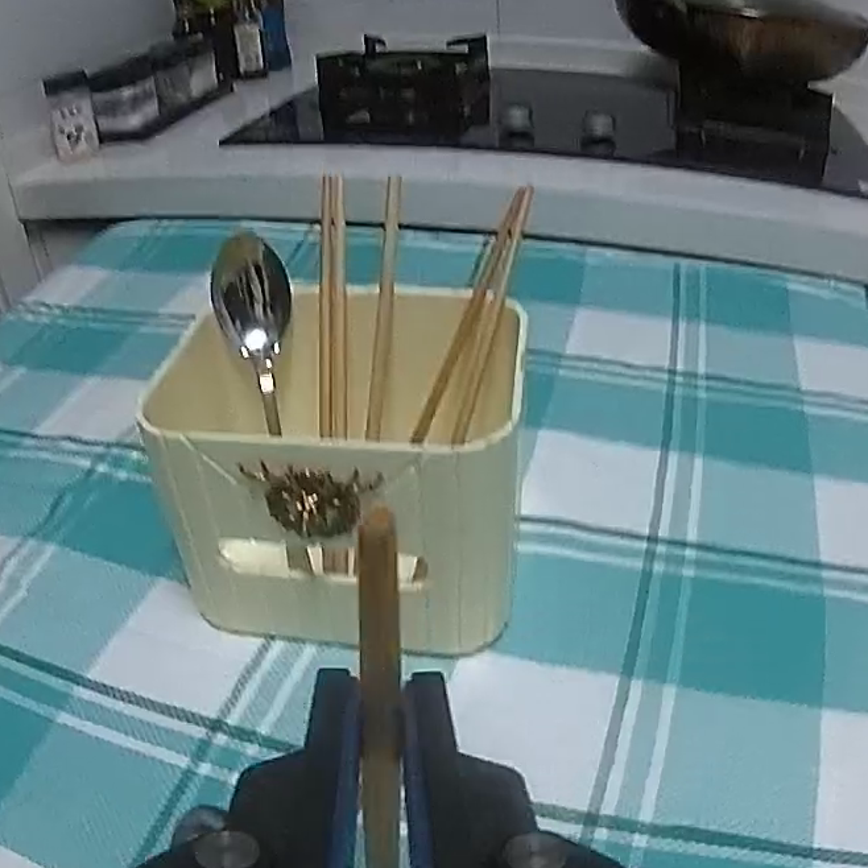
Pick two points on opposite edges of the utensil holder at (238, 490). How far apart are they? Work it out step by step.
Real size: about 15.4 cm
Edges: (149, 457), (518, 475)
Size in pixels = sqrt((518 - 149)^2 + (475 - 457)^2) = 369 px
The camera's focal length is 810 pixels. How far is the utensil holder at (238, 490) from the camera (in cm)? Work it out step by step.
Depth = focal length * real size / size in pixels = 810 * 15.4 / 369 = 33.8 cm
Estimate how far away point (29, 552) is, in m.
0.461
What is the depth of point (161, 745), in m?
0.355
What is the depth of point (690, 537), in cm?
42.8
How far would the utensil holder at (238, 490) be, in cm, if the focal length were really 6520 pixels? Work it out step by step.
Depth = focal length * real size / size in pixels = 6520 * 15.4 / 369 = 272.1 cm
